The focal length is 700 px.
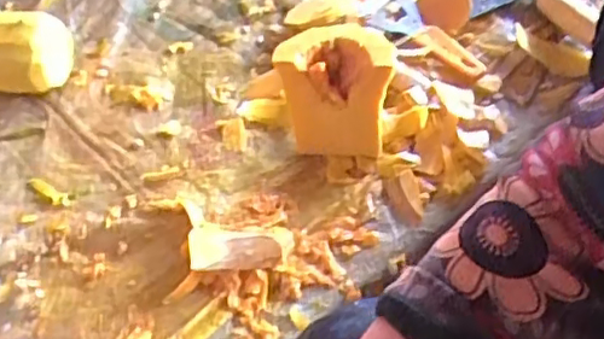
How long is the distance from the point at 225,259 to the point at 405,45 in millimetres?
281

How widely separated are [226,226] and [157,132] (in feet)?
0.448

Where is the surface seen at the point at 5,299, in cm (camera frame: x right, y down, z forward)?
(-23.8, 10.5, 57.1)

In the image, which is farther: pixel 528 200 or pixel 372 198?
pixel 372 198

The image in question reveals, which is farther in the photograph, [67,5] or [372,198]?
[67,5]

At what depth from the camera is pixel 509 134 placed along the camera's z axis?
0.623 m

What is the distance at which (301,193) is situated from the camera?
61.2 cm

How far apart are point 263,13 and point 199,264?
12.37 inches

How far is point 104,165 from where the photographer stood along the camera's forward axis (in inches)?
25.39

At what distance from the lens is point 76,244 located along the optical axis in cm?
59.6

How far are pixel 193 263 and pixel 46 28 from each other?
28.9 centimetres

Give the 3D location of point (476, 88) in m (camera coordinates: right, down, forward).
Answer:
(0.164, -0.076, 0.653)

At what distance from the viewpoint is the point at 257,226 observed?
0.582m

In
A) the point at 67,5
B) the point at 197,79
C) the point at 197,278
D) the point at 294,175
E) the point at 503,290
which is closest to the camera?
the point at 503,290

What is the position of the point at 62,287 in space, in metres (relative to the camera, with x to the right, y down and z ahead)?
(-0.195, 0.096, 0.576)

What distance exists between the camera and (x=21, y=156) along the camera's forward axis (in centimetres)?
66.7

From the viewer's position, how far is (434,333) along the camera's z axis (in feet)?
0.999

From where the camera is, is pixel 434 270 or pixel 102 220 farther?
pixel 102 220

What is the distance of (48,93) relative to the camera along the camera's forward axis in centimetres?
69.6

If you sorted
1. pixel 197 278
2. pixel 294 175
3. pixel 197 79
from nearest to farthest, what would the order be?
pixel 197 278, pixel 294 175, pixel 197 79

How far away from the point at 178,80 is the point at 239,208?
175 millimetres

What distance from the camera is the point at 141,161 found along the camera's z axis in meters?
0.638

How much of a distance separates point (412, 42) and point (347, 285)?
0.259 metres
